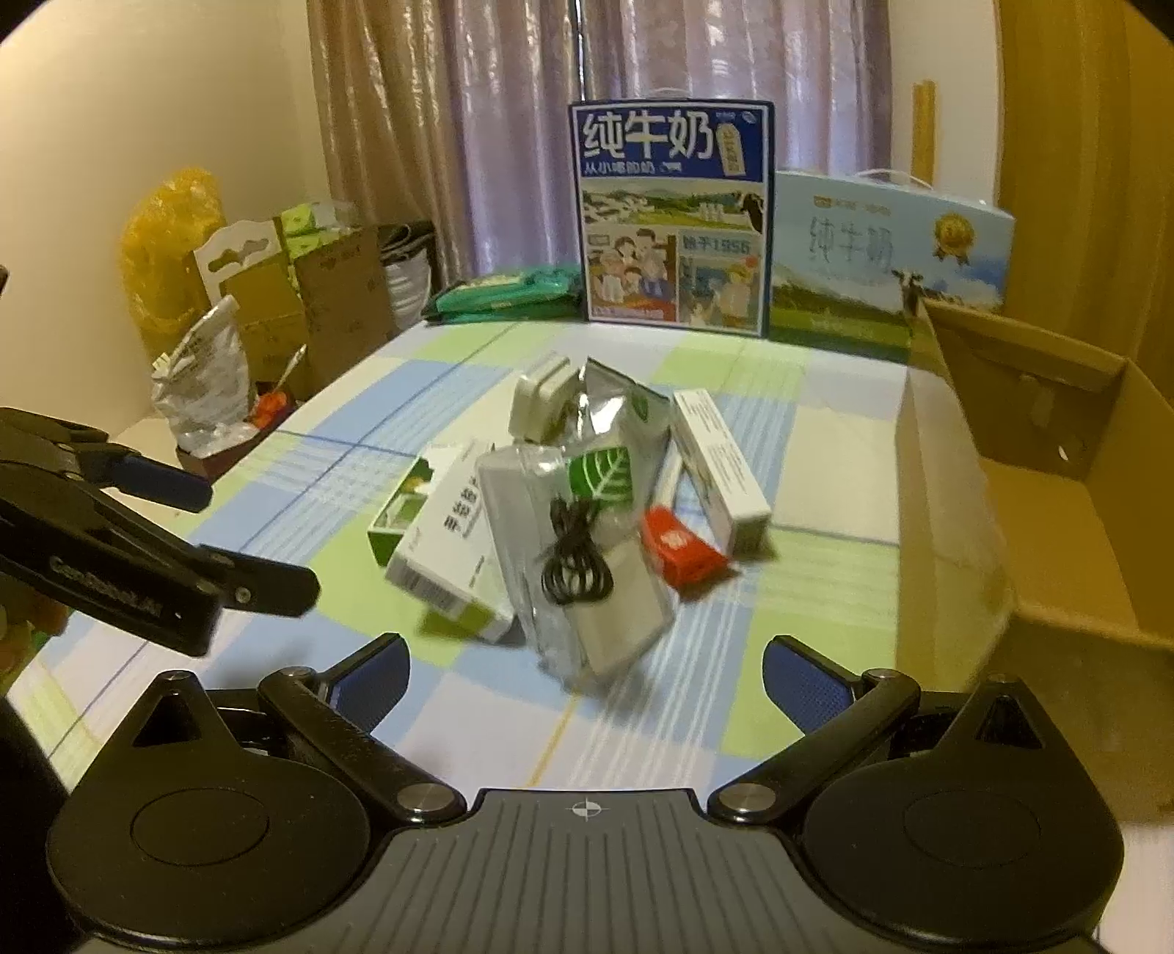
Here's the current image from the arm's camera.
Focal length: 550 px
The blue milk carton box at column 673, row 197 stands 0.263 meters high.
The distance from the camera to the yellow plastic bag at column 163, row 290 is 1.120 meters.
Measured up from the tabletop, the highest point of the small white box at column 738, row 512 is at 0.051 meters.
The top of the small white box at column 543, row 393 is 0.060 meters above the tabletop.
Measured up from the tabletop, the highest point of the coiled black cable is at 0.079 meters.
